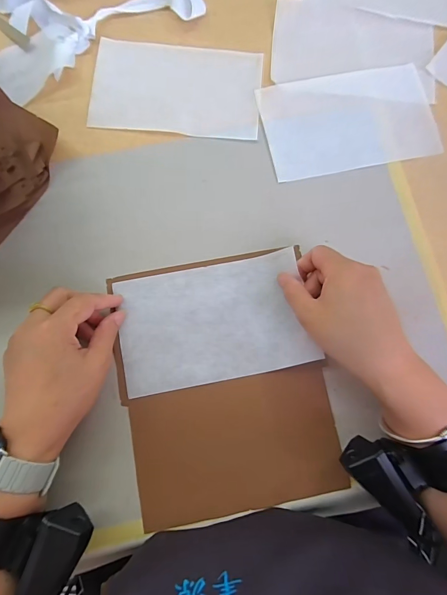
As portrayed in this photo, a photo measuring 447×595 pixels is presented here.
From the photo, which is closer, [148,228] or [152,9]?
[148,228]

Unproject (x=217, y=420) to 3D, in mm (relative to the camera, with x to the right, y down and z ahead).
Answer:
(-6, 113, 315)

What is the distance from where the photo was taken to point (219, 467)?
0.303m

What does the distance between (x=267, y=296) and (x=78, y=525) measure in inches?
9.44

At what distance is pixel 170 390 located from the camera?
12.48 inches

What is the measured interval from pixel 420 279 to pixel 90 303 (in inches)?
12.13

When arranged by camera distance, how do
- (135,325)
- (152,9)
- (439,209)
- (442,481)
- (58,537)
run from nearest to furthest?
(58,537) < (442,481) < (135,325) < (439,209) < (152,9)

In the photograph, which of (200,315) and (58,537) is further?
(200,315)

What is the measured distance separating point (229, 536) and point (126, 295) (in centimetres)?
22.0

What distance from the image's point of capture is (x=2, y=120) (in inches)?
14.21

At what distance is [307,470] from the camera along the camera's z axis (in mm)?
308

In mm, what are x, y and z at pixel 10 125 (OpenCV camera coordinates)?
(-216, -174, 362)

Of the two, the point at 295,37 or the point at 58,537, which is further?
the point at 295,37

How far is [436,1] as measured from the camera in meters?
0.432

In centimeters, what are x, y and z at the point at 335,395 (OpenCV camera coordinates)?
(10.2, 9.1, 32.5)

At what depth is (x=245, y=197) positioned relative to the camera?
1.208 ft

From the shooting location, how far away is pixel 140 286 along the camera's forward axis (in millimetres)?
343

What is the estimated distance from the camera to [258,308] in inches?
13.30

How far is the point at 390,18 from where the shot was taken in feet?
1.411

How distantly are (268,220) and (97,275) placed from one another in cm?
17.9

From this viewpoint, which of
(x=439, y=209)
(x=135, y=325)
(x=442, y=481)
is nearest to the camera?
(x=442, y=481)

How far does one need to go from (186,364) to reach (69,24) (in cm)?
38.7

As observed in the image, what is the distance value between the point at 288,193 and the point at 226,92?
0.438 feet
